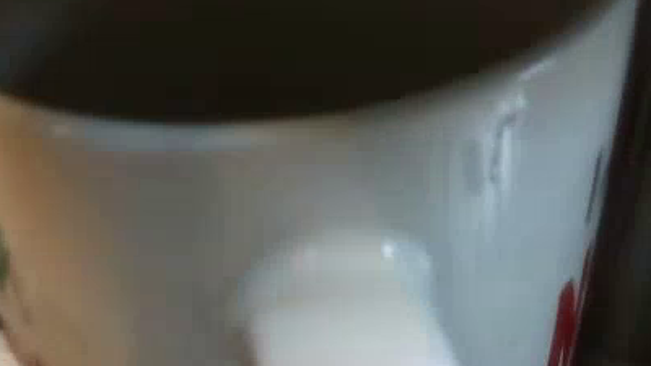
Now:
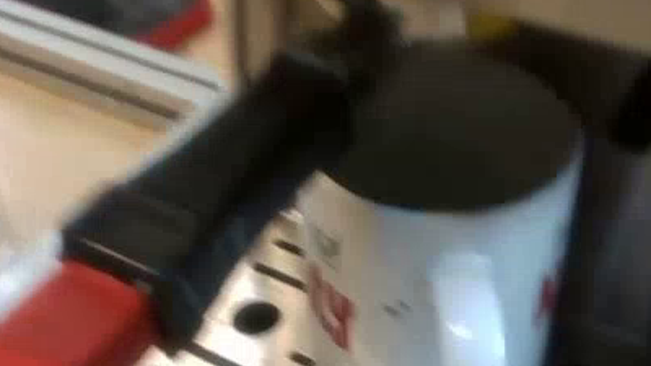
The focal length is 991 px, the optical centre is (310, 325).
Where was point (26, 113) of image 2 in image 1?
out of view
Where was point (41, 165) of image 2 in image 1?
out of view
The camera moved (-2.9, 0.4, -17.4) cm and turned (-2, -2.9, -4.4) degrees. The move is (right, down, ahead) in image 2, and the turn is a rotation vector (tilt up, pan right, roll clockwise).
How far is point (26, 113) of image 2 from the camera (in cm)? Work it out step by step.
Same point in image 1: out of view, so can't triangulate
Depth ≈ 56.5 cm
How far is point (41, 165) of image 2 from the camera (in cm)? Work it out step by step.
Same point in image 1: out of view, so can't triangulate
Depth ≈ 53.2 cm
